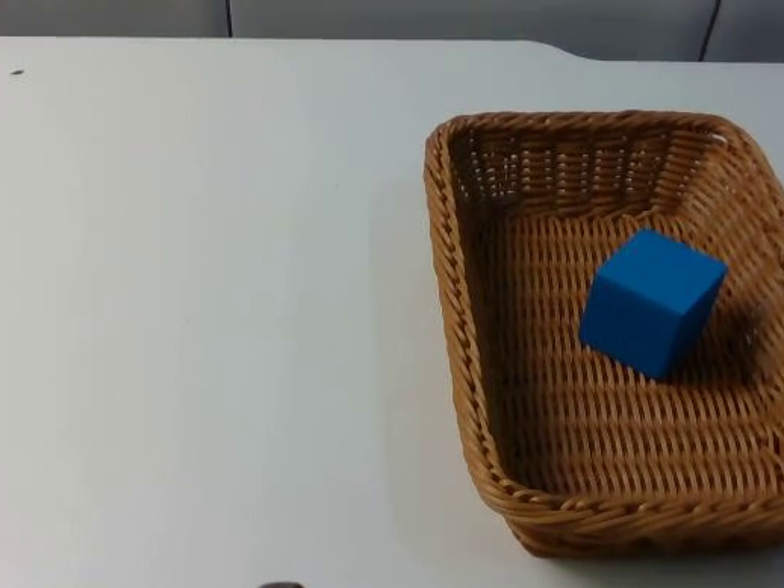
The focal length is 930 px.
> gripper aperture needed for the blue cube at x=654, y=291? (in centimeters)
6.5 cm.
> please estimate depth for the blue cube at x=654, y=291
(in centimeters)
48.0 cm.
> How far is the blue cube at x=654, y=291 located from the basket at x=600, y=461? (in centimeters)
9.2 cm.
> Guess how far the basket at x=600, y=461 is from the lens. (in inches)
18.8 in.
